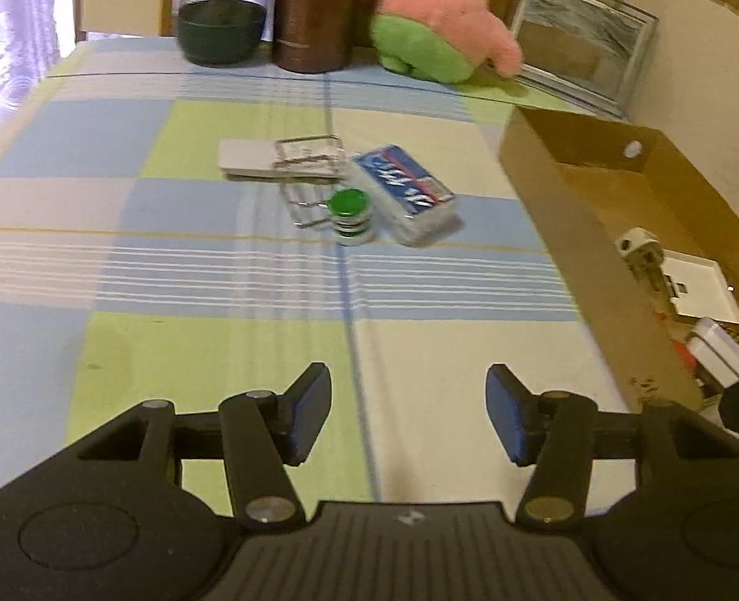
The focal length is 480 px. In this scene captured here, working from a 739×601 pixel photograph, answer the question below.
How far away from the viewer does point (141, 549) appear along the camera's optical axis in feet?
0.171

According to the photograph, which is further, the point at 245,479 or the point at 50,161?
the point at 50,161

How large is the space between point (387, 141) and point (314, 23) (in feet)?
0.647

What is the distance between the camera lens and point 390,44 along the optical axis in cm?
53.8

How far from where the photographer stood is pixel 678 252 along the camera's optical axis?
414 millimetres

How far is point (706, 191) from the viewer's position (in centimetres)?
40.5

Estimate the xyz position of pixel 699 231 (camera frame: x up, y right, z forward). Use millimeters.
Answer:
(69, 355, 420)

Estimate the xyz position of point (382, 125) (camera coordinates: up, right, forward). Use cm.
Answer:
(18.5, 1.2, 48.2)

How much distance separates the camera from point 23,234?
0.307 metres

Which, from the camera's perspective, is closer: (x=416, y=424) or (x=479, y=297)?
(x=416, y=424)

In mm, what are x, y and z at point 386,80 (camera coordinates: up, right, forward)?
(277, 18, 557)

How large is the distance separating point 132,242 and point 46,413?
0.482 feet

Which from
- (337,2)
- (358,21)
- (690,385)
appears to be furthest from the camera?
(358,21)

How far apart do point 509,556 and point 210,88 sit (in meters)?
0.555

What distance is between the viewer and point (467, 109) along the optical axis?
537mm

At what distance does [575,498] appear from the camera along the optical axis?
6.3cm

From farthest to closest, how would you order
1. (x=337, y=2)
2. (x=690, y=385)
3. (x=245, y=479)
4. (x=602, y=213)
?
(x=337, y=2) > (x=602, y=213) > (x=690, y=385) > (x=245, y=479)

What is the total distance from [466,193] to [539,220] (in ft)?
0.242

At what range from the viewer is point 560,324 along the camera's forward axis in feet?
1.091

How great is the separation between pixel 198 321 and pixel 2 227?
21.0cm

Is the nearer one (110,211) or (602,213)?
(110,211)

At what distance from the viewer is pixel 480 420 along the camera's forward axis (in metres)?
0.275

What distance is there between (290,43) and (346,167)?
26.3 centimetres
